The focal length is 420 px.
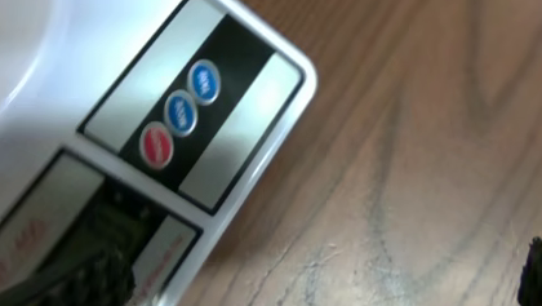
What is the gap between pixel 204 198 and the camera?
16.2cm

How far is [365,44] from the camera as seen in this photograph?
19.5 cm

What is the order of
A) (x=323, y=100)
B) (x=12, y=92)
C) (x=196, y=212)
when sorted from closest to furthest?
(x=12, y=92) → (x=196, y=212) → (x=323, y=100)

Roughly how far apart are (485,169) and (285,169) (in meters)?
0.103

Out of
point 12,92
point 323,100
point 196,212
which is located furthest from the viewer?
point 323,100

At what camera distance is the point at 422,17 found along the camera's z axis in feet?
0.660

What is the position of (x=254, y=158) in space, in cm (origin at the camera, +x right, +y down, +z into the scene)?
(-0.6, 0.2, 16.7)

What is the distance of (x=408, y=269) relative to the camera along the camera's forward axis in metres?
0.191

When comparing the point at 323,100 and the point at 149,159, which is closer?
the point at 149,159

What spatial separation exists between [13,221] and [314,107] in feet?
0.383

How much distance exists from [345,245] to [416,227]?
0.119 feet

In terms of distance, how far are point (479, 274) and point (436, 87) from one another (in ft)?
0.310

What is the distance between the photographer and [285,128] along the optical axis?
171 millimetres

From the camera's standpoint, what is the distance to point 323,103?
189 millimetres

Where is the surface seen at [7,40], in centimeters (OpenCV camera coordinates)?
(-8.0, -3.5, 13.8)

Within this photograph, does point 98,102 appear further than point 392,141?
No

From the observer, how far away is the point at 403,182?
0.193 meters

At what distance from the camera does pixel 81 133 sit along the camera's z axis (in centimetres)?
15.1

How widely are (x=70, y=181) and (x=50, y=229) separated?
16 millimetres

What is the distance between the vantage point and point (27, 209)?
0.148m

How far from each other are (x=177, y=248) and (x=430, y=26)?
15.6 centimetres

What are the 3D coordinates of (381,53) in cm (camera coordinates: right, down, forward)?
(5.4, -4.8, 19.6)

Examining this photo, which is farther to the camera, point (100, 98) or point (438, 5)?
point (438, 5)
